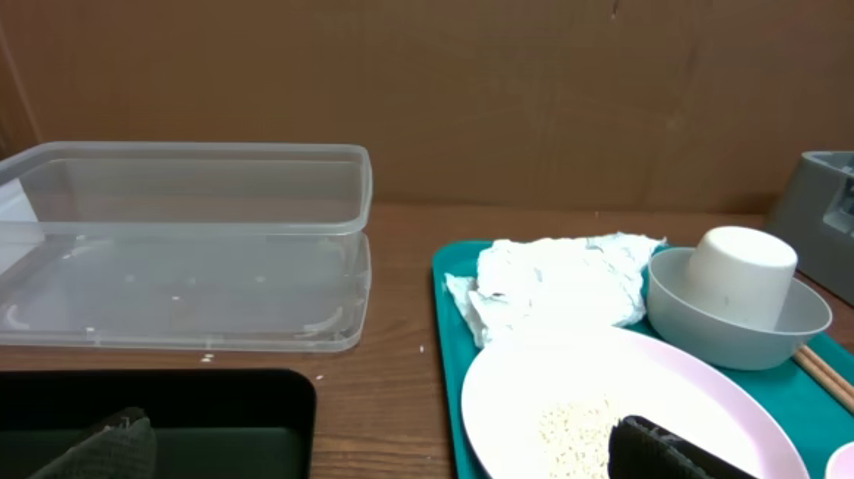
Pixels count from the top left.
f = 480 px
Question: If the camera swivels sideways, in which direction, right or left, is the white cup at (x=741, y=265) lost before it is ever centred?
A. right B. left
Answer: B

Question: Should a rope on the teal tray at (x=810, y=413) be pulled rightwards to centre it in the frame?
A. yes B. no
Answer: B

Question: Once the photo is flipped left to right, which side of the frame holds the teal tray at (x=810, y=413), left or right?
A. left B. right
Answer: A

